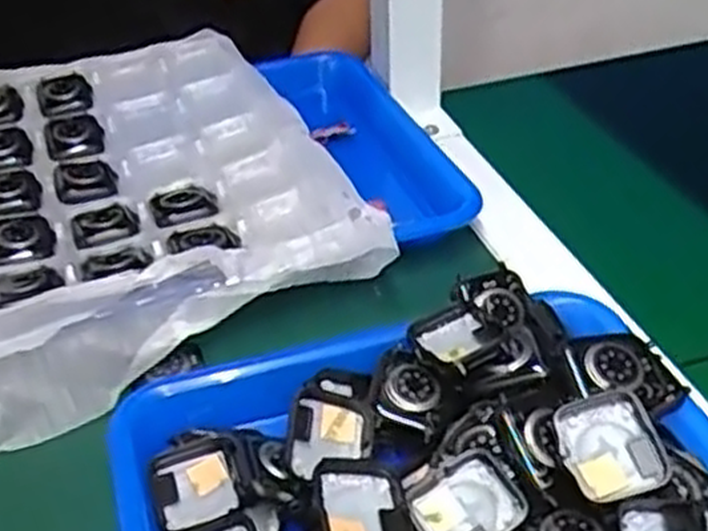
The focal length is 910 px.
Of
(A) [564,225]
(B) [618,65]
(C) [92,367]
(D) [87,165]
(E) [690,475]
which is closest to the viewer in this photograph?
(E) [690,475]

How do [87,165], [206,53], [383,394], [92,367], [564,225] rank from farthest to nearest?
[564,225], [206,53], [87,165], [92,367], [383,394]

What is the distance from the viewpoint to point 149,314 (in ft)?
1.512

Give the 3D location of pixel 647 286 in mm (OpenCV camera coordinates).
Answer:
(305, 22, 976)

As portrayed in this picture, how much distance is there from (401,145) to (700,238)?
1.265 feet

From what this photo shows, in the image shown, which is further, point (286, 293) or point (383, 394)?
point (286, 293)

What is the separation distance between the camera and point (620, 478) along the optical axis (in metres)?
0.372

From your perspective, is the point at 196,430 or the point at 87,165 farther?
the point at 87,165

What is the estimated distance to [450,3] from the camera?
1.294m

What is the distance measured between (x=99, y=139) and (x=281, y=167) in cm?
14.8

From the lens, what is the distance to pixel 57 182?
0.567 m

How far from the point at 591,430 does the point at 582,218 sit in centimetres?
55.4

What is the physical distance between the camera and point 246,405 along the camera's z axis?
43.3 cm

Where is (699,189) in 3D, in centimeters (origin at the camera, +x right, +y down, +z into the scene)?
(32.8, -7.2, 89.2)

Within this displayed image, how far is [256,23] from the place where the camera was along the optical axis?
1103mm

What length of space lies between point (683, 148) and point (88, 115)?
535mm

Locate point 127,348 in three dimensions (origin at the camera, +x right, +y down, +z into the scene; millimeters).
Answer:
(-114, 42, 454)

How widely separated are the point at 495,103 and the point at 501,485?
0.429 meters

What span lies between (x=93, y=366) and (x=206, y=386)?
6.4 cm

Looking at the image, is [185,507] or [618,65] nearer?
[185,507]

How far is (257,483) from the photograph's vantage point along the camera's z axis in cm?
37.4

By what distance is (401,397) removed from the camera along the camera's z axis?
0.404 m

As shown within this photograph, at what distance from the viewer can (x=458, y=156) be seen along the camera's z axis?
2.090 ft
